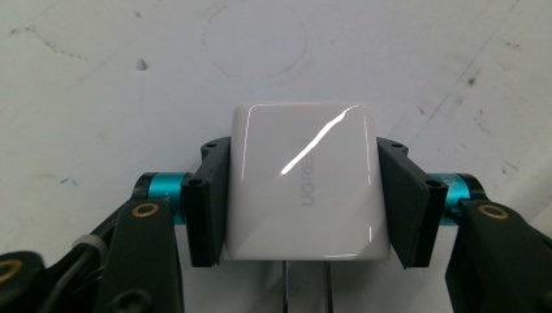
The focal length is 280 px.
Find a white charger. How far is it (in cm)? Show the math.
Position in the image: (307, 206)
Edges: (307, 103), (307, 258)
Apparent span = 258 - 103 = 155 px
Actual span: about 4.2 cm
Distance = focal length * actual span / apparent span = 280 * 4.2 / 155 = 7.6 cm
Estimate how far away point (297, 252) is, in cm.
6.7
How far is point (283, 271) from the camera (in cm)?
9.3
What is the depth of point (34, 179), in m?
0.11
